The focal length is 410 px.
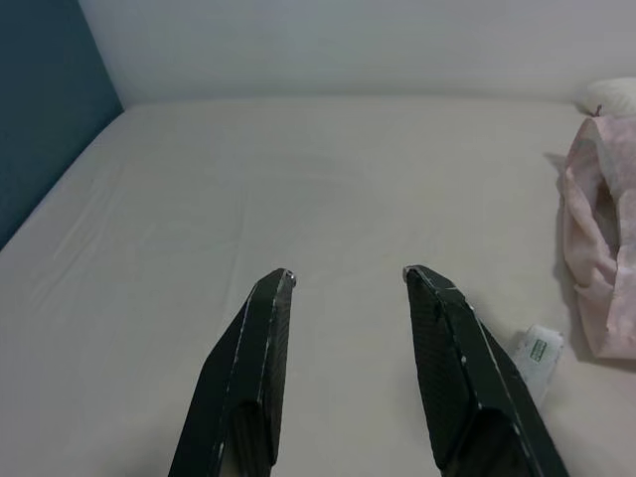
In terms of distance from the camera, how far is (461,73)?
2.824 ft

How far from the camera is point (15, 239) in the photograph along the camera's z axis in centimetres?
63.3

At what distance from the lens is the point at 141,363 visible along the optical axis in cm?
45.9

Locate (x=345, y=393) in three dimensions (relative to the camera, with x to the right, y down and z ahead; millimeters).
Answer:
(26, 158, 408)

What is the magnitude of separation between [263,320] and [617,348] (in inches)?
17.37

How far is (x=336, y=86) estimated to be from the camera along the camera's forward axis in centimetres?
89.8

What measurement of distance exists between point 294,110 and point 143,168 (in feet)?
1.06

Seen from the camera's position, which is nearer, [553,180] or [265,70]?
[553,180]

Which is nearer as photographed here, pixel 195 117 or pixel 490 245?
pixel 490 245

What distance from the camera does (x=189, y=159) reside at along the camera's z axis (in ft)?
2.53

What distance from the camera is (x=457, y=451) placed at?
72mm

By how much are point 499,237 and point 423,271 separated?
49.8cm

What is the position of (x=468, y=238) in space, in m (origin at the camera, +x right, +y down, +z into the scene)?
(0.204, 0.001, 0.552)

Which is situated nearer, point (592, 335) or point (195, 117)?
point (592, 335)

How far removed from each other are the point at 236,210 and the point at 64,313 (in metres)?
0.27

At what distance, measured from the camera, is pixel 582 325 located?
1.448ft

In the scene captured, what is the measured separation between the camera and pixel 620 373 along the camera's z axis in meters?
0.41

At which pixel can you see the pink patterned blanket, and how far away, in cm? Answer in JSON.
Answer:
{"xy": [601, 248], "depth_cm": 43.6}
